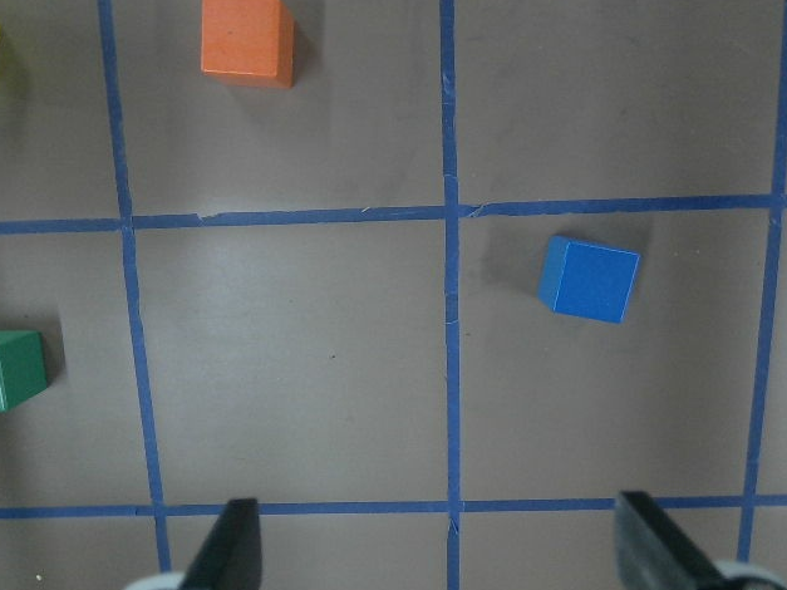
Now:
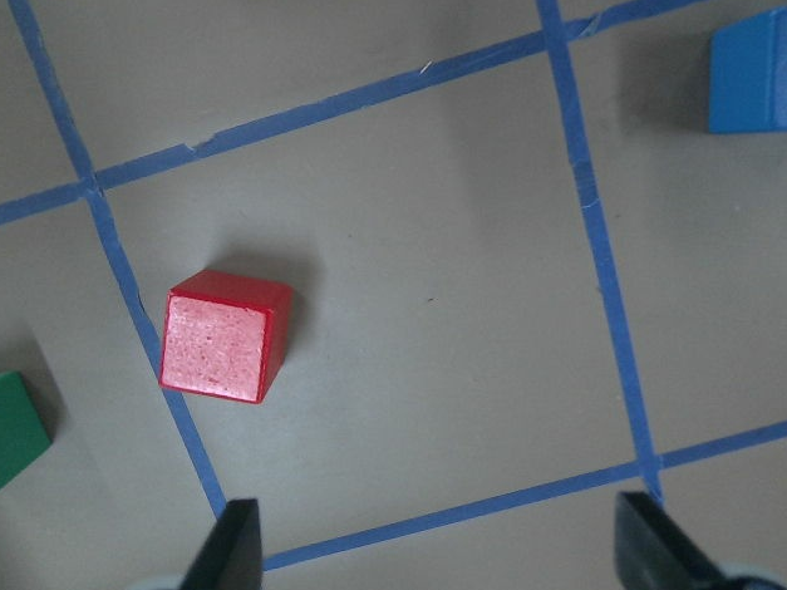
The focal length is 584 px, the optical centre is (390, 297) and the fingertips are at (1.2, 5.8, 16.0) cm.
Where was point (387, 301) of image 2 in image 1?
[304, 350]
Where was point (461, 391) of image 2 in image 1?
[339, 423]
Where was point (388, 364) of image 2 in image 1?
[294, 393]
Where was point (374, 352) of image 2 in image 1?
[287, 382]
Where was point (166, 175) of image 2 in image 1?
[179, 230]
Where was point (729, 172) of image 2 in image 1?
[545, 325]
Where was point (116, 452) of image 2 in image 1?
[91, 405]
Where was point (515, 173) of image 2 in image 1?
[407, 290]
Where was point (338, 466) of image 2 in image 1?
[242, 453]
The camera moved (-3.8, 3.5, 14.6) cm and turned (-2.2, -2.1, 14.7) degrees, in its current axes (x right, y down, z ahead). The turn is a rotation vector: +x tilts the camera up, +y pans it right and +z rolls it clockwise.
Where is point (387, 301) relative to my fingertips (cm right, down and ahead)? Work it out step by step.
Match in image 1: (304, 350)
Lens distortion: small
Without the rotation = (304, 350) rotated by (2.2, 2.1, -14.7) degrees = (339, 345)
Parallax in x = 339 − 387 = -48 px
Pixels from centre = 339 − 390 = -51 px
Depth = (focal length × move right − pixels from centre × move ahead) ÷ parallax = (584 × (-3.8) − (-51) × 14.6) ÷ (-48) = (-2219.2 − (-744.6)) ÷ (-48) = -1474.6 ÷ (-48) = 30.7 cm
Right of the camera = (x − centre x) × depth ÷ focal length = (387 − 390) × 30.7 ÷ 584 = -0.2 cm
Down from the camera = (y − centre y) × depth ÷ focal length = (301 − 297) × 30.7 ÷ 584 = 0.2 cm
Offset = (right, down, depth) − fingertips = (-0.2, 0.2, 30.7) − (1.2, 5.8, 16.0) = (-1.4, -5.6, 14.7) cm
Between the fingers? no
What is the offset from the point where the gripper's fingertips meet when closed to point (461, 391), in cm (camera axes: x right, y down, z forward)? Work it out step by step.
Match in image 1: (339, 423)
Lens distortion: small
Without the rotation = (339, 423) rotated by (2.2, 2.1, -14.7) degrees = (391, 406)
Parallax in x = 391 − 461 = -70 px
Pixels from centre = 391 − 390 = 1 px
Depth = (focal length × move right − pixels from centre × move ahead) ÷ parallax = (584 × (-3.8) − 1 × 14.6) ÷ (-70) = (-2219.2 − 14.6) ÷ (-70) = -2233.8 ÷ (-70) = 31.9 cm
Right of the camera = (x − centre x) × depth ÷ focal length = (461 − 390) × 31.9 ÷ 584 = 3.9 cm
Down from the camera = (y − centre y) × depth ÷ focal length = (391 − 297) × 31.9 ÷ 584 = 5.1 cm
Offset = (right, down, depth) − fingertips = (3.9, 5.1, 31.9) − (1.2, 5.8, 16.0) = (2.7, -0.7, 15.9) cm
Between the fingers? no
